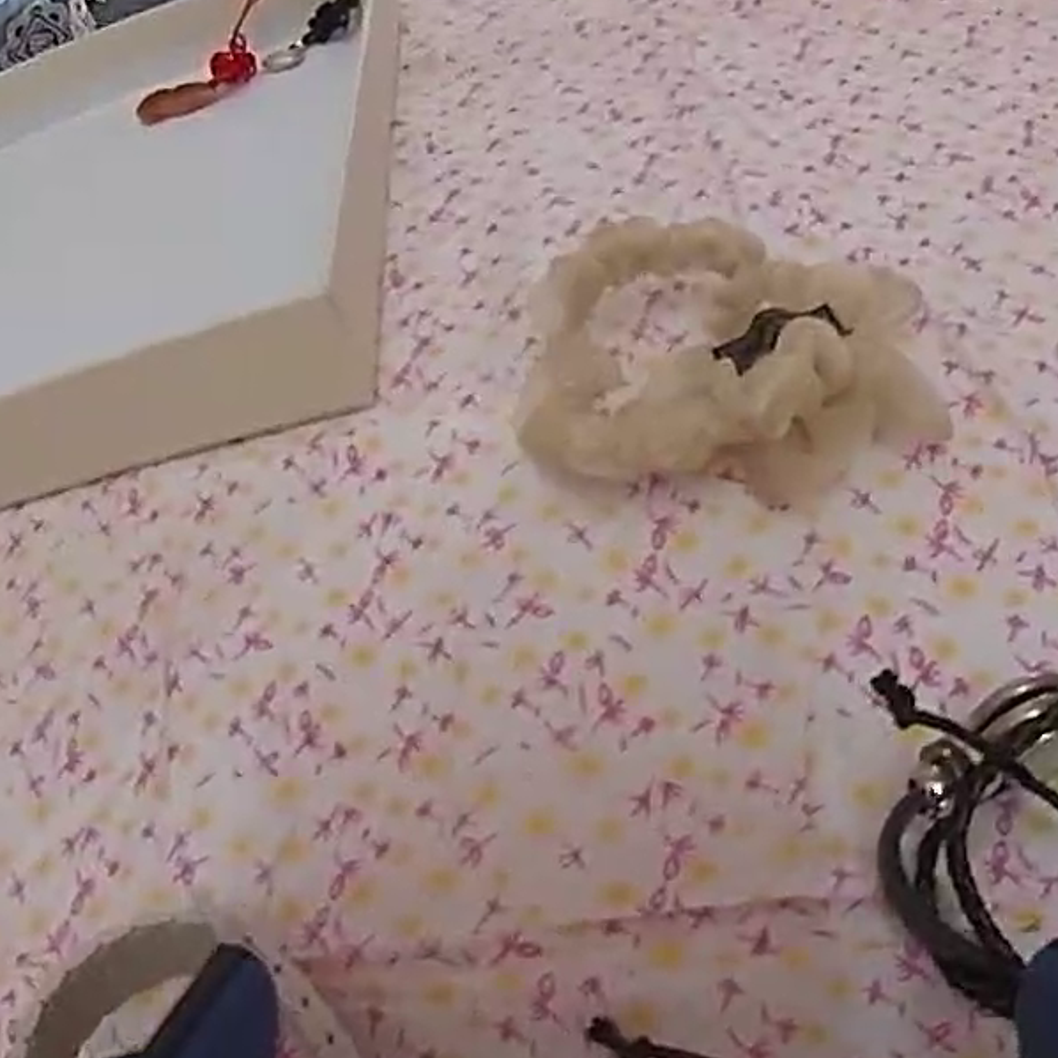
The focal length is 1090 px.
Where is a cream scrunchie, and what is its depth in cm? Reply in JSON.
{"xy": [781, 418], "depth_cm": 19.3}
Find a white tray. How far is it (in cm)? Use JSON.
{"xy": [112, 291], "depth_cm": 28.7}
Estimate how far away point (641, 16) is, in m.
0.335
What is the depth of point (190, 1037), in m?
0.091
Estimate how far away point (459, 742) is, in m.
0.190
